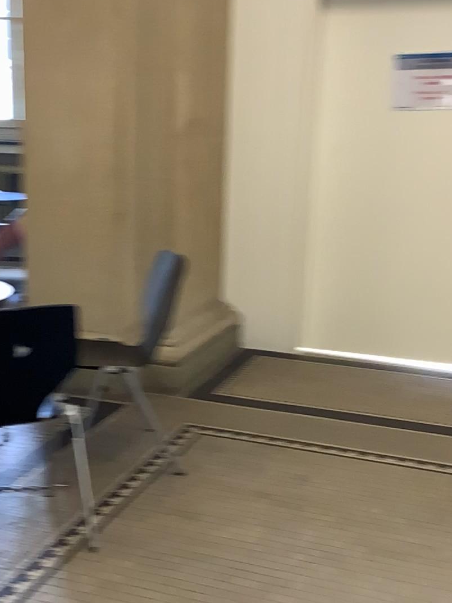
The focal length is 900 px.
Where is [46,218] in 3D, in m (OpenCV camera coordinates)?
(-0.88, -0.40, 4.38)

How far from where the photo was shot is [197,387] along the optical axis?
4420mm

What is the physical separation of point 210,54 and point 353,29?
0.91 meters

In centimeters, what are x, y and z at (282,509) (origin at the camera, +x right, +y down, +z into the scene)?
(20, 74, 317)

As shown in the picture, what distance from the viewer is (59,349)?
2.71 meters

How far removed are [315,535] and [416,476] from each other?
69 centimetres

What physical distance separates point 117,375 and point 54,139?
3.86 feet

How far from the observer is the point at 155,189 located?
4.32m

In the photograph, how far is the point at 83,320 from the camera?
14.3 feet

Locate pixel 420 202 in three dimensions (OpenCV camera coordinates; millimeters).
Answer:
(1057, -538, 4921)

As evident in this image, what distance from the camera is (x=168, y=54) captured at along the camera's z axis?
421cm

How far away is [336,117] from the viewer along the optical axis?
16.3 feet

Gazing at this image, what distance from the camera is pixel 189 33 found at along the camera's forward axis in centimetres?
426

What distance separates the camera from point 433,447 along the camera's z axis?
12.5ft

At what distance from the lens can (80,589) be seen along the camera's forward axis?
2598 millimetres
